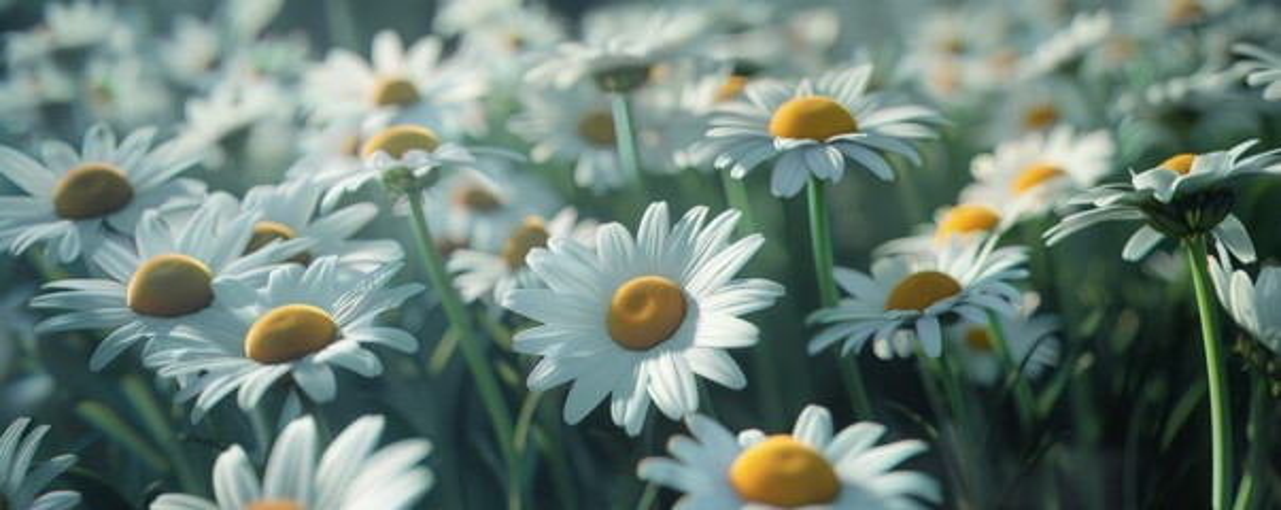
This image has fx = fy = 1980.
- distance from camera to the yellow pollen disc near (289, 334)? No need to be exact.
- 37 cm.
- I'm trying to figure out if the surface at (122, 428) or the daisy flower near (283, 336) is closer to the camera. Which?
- The daisy flower near (283, 336).
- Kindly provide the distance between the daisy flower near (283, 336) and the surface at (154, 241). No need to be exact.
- 5 cm.
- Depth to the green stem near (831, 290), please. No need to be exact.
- 41 cm.
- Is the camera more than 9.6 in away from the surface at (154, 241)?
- Yes.
